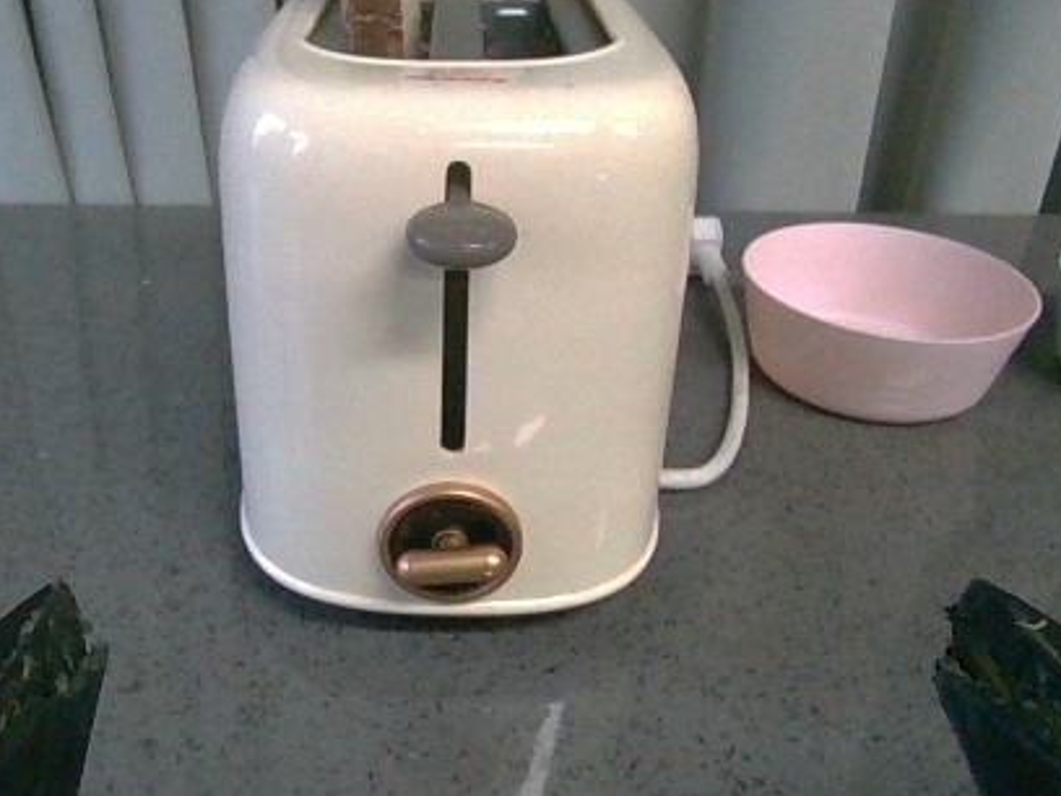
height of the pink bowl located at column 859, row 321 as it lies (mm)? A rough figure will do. 47
